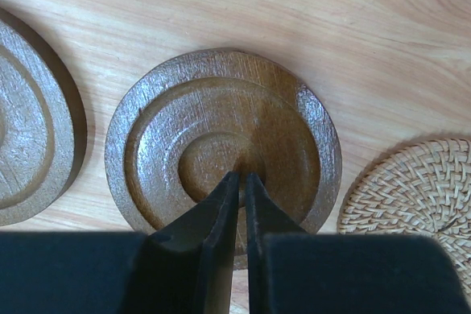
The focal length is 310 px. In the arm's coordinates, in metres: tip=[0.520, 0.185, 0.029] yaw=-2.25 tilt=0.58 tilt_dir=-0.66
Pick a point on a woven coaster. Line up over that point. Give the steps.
Woven coaster: pixel (435, 206)
Going straight down, the gripper lands at: (242, 175)
Offset right in the picture ≈ 0.097 m
Offset up in the picture ≈ -0.017 m
Picture right, in the arm's axes = (cos(yaw), sin(yaw)) = (cos(-2.25), sin(-2.25)) = (-0.628, -0.778)
Picture up, in the arm's axes = (-sin(yaw), cos(yaw)) = (0.778, -0.628)
Move = offset right × picture right + offset up × picture up = 0.097 × (-0.628, -0.778) + (-0.017) × (0.778, -0.628) = (-0.074, -0.065) m
Goal = tip + move = (0.520, 0.185) + (-0.074, -0.065) = (0.446, 0.120) m
Length of the move = √((-0.074)² + (-0.065)²) = 0.098 m
Lined up to begin with (within 0.02 m)? 0.098 ≥ 0.02, so no
